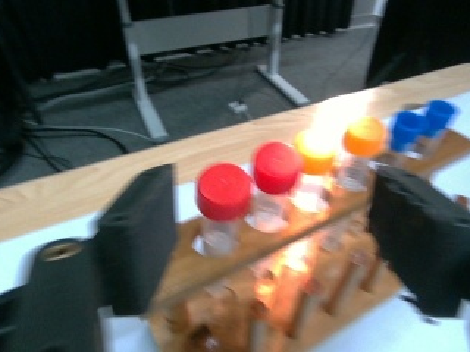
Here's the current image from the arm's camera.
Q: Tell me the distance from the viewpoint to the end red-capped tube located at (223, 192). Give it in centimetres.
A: 11.5 centimetres
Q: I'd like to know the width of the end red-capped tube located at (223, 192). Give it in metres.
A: 0.020 metres
